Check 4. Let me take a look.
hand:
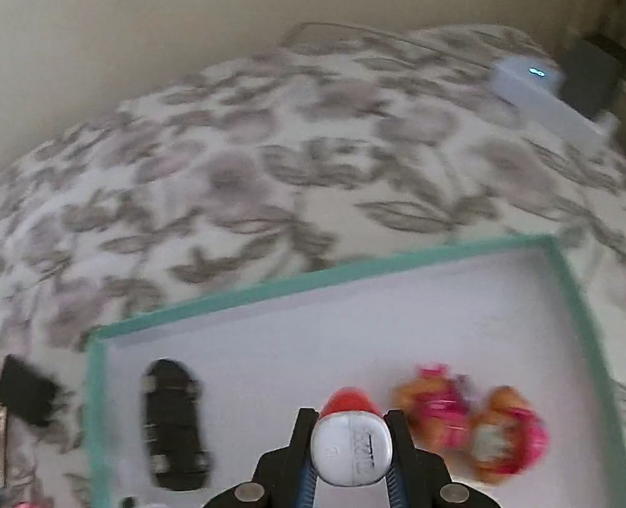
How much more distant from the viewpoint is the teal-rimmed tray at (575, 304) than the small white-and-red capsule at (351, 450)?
9.5 centimeters.
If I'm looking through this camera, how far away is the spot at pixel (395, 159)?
28.0 centimeters.
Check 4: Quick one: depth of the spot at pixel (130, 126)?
38.1 centimeters.
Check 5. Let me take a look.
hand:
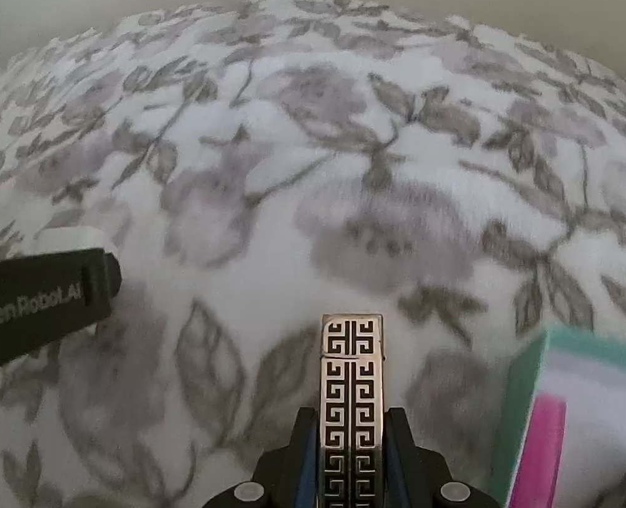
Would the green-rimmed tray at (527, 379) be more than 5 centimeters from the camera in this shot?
Yep.
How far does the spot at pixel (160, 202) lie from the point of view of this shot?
18.7 centimeters.
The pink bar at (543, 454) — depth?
9.5 centimeters.
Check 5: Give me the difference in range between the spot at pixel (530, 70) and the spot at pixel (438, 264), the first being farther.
9.1 centimeters.
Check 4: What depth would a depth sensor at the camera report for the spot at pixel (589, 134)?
24.8 centimeters.
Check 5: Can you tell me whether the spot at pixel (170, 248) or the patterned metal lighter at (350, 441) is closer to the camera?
The patterned metal lighter at (350, 441).
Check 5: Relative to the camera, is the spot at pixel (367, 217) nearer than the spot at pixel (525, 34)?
Yep.
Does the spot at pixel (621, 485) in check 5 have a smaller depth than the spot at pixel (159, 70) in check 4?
Yep.
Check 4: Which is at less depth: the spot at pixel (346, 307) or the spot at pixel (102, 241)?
The spot at pixel (346, 307).
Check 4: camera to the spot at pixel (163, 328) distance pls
22.9 centimeters.
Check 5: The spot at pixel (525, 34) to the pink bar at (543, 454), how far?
36.3 centimeters.
